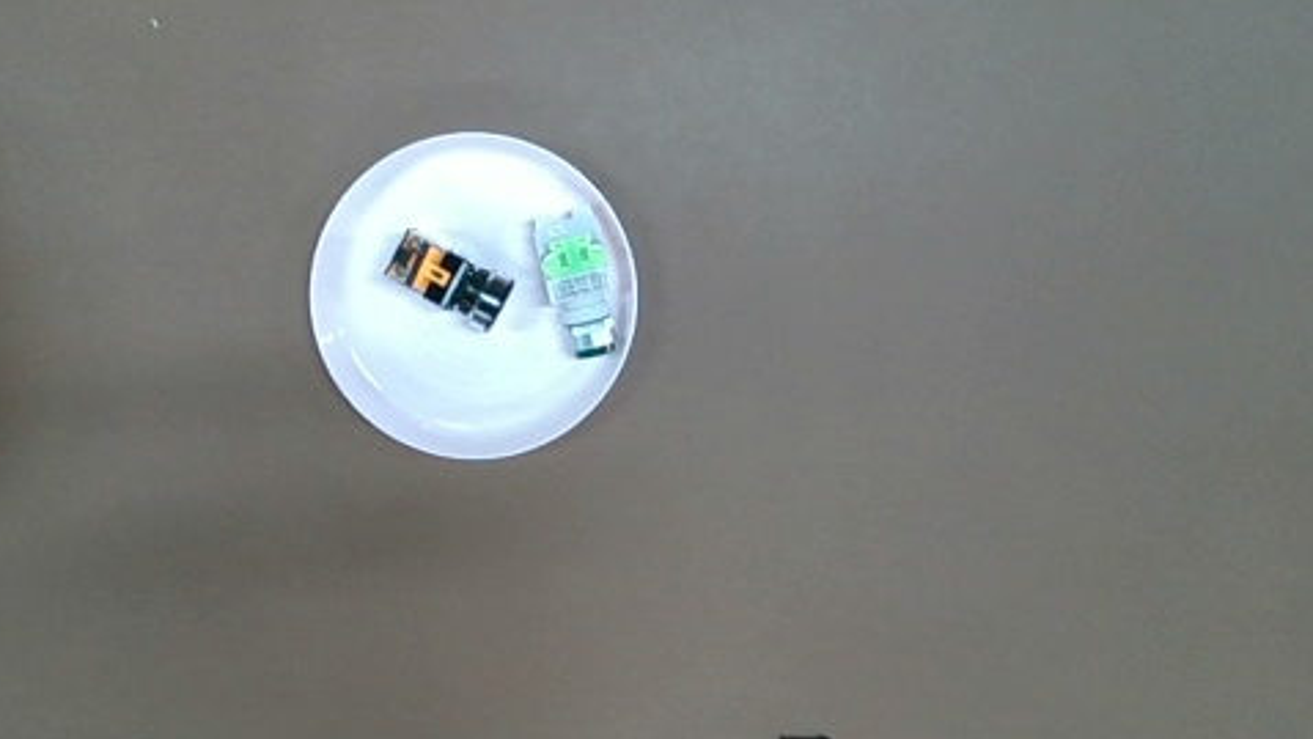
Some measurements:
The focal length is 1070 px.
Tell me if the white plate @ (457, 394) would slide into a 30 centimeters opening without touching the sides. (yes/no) Yes.
